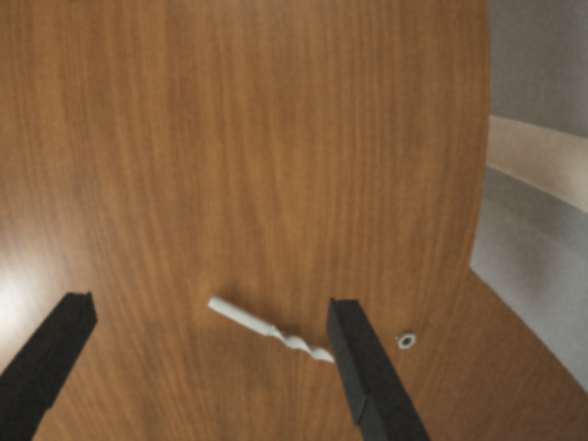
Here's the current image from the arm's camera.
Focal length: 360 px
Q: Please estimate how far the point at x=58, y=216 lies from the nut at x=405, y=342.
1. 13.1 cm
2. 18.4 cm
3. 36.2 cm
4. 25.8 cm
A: 4
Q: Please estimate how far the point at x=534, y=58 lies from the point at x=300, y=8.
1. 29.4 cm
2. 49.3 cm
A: 2
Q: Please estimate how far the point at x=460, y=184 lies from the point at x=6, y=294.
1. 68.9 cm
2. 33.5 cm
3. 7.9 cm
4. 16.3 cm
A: 2
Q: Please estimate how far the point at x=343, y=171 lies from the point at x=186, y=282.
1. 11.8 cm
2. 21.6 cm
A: 1
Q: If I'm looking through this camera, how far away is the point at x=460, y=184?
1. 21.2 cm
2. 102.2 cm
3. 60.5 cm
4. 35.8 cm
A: 1
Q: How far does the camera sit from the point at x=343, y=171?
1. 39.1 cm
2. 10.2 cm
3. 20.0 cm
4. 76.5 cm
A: 3
